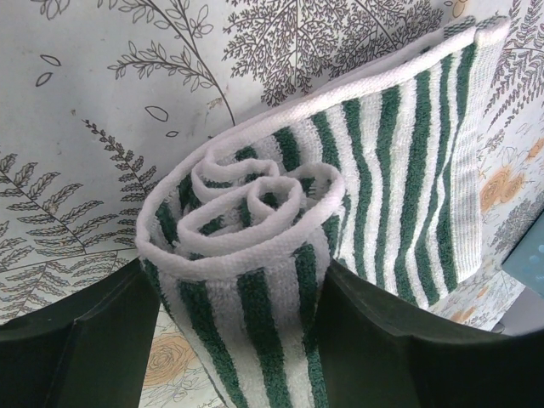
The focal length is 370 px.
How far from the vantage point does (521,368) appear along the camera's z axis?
0.140ft

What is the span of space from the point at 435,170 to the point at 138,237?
0.150 meters

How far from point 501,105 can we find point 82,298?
0.895ft

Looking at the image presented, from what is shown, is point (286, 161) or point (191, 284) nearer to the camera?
point (191, 284)

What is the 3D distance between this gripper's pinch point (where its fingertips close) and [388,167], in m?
0.082

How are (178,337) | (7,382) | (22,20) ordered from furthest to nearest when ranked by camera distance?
1. (178,337)
2. (22,20)
3. (7,382)

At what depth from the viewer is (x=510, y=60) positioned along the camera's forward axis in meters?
0.230

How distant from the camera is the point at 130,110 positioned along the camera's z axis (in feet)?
0.365

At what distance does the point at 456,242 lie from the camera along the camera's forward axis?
0.237 metres

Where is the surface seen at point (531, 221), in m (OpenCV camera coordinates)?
(0.296, 0.020, 0.442)

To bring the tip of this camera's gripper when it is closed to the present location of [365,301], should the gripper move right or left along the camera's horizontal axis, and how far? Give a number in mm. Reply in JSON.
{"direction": "right", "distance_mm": 38}

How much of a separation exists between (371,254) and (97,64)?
16.1 centimetres

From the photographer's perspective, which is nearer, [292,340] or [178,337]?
[292,340]

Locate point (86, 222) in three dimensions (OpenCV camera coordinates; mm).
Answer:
(-64, 6, 121)

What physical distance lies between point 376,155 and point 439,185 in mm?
64

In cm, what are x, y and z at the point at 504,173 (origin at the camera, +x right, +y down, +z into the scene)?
(19.1, -2.5, 31.8)

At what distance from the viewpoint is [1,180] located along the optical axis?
0.324ft

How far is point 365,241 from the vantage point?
194 mm

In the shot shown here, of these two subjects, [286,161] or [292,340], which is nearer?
[292,340]

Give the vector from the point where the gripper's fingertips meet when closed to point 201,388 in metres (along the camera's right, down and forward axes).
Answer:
(-0.027, 0.091, 0.069)

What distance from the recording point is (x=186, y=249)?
0.332ft

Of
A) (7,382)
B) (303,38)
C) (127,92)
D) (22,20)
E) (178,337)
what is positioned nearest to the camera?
(7,382)

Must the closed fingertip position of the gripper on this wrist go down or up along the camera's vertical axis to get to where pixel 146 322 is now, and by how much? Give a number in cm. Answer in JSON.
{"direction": "down", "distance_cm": 1.9}

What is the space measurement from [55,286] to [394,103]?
0.149m

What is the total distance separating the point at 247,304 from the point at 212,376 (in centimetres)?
4.5

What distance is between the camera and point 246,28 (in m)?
0.121

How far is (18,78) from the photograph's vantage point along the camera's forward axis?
9.0cm
